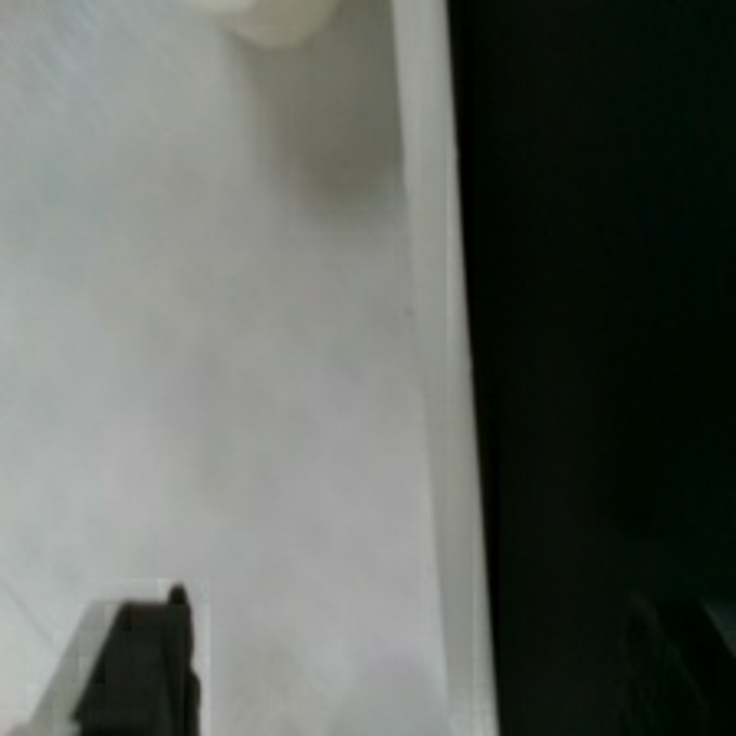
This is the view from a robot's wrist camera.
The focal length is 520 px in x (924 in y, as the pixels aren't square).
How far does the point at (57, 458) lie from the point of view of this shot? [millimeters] Its depth is about 108 millimeters.
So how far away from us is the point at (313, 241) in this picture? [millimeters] The camera is 97 millimeters from the point at (313, 241).
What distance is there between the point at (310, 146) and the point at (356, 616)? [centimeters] 5.2 centimeters or so.
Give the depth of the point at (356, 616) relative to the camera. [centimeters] About 10.4 centimeters.
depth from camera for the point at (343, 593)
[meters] 0.104 meters.
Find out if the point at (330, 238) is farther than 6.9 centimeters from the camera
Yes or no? Yes.
